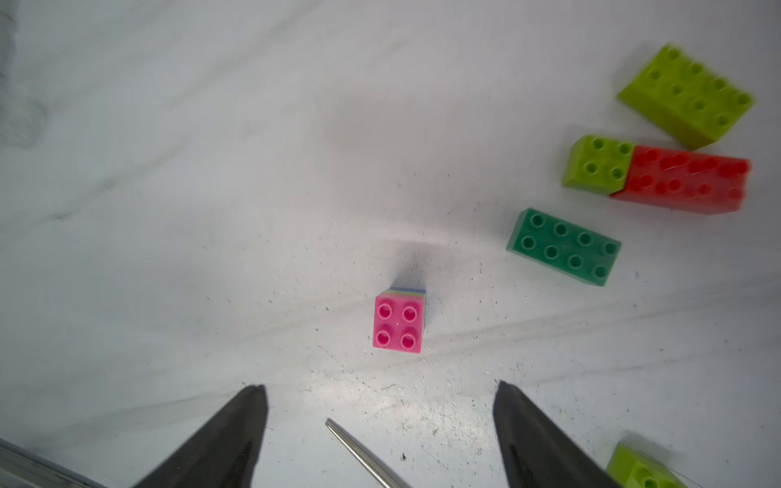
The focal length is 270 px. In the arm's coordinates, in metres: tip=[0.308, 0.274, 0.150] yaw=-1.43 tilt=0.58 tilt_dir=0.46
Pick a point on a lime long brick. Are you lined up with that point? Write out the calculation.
Lime long brick: pixel (687, 99)
Going straight down, the gripper lands at: (408, 338)
Offset right in the image ≈ 0.186 m
Offset up in the image ≈ 0.151 m
Image right, in the arm's axes = (cos(yaw), sin(yaw)) = (cos(-1.43), sin(-1.43)) = (0.140, -0.990)
Image up, in the arm's axes = (-sin(yaw), cos(yaw)) = (0.990, 0.140)
Move = offset right * image right + offset up * image up = 0.186 * (0.140, -0.990) + 0.151 * (0.990, 0.140) = (0.176, -0.163) m
New position = tip + move = (0.308, 0.274) + (0.176, -0.163) = (0.484, 0.111) m
Distance to move = sqrt(0.176^2 + (-0.163)^2) = 0.240 m
Lined up (within 0.02 m)? 0.240 >= 0.02, so no
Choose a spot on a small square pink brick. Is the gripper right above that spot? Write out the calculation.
Small square pink brick: pixel (400, 310)
Going straight down, the gripper lands at: (408, 338)
Offset right in the image ≈ -0.006 m
Offset up in the image ≈ 0.016 m
Image right, in the arm's axes = (cos(yaw), sin(yaw)) = (cos(-1.43), sin(-1.43)) = (0.140, -0.990)
Image up, in the arm's axes = (-sin(yaw), cos(yaw)) = (0.990, 0.140)
Move = offset right * image right + offset up * image up = -0.006 * (0.140, -0.990) + 0.016 * (0.990, 0.140) = (0.015, 0.008) m
New position = tip + move = (0.308, 0.274) + (0.015, 0.008) = (0.323, 0.282) m
Distance to move = sqrt(0.015^2 + 0.008^2) = 0.017 m
Lined up (within 0.02 m)? 0.017 < 0.02, so yes
